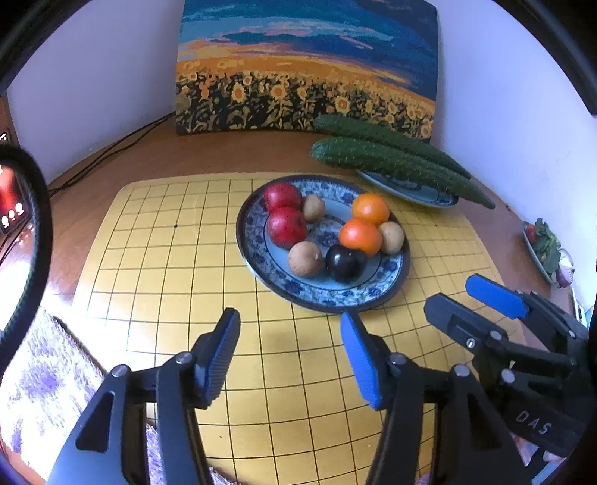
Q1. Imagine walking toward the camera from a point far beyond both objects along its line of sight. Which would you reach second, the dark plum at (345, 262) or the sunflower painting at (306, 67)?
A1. the dark plum

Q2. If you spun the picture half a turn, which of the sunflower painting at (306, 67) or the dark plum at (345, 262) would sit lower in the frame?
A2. the sunflower painting

